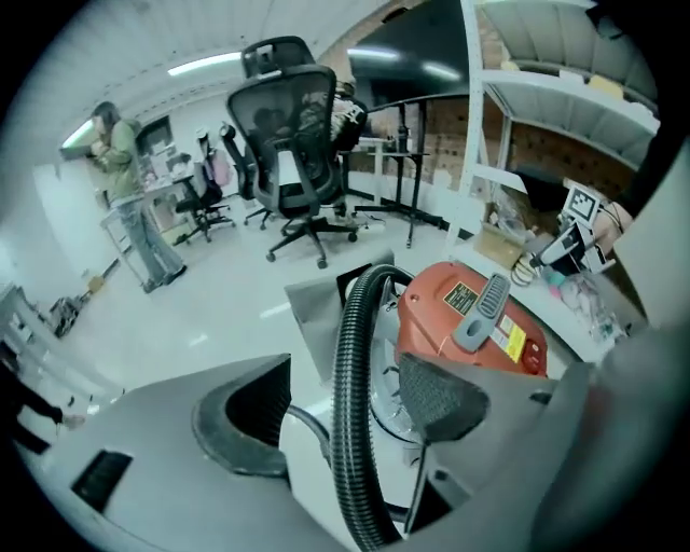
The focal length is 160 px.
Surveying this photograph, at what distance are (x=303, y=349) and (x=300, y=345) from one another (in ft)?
0.08

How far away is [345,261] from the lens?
3.440 feet

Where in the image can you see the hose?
[352, 357]

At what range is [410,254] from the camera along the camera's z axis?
1.09 m

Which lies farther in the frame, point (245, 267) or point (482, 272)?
point (245, 267)

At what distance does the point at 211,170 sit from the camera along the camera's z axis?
4.172 feet

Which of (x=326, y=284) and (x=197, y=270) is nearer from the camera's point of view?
(x=326, y=284)

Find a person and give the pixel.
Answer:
(124, 183)

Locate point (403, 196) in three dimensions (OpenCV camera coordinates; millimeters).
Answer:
(639, -883, 1673)

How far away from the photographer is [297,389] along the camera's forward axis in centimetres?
50.4

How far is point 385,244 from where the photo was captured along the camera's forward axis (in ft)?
3.94

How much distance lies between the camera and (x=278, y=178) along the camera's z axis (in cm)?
69.8

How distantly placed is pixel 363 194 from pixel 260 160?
5.893 feet

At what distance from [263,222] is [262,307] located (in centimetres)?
116.6

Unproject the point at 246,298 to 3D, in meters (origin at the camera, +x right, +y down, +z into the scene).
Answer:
(-0.580, 0.133, 0.849)

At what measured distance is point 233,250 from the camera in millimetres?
1277

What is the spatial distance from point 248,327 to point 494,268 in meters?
1.26

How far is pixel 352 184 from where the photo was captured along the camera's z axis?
2.37 meters

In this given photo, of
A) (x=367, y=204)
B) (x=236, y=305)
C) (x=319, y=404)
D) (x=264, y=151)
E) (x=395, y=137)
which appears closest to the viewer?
(x=319, y=404)
